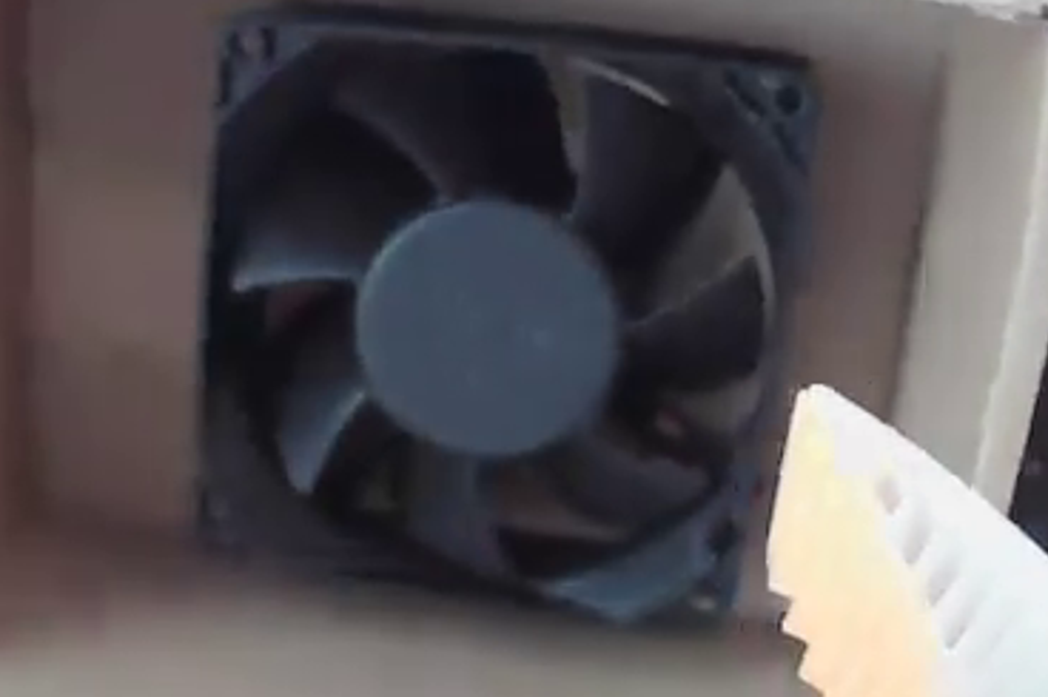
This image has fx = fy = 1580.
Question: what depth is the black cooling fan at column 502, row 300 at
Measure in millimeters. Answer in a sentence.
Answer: Seen from the camera, the black cooling fan at column 502, row 300 lies at a depth of 239mm.

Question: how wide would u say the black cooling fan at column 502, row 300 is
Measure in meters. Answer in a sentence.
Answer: Measured across, the black cooling fan at column 502, row 300 comes to 0.091m.

